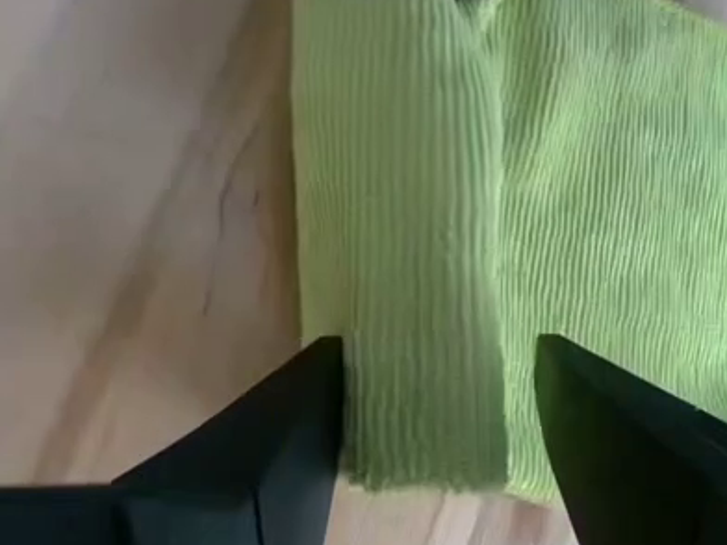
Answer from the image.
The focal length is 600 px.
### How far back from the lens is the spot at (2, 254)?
112 mm

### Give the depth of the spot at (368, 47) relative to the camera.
115 mm

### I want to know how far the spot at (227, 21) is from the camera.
132 mm

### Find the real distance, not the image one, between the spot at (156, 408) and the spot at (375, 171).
63 mm

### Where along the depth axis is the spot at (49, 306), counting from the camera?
114 mm

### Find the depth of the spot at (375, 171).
111 mm

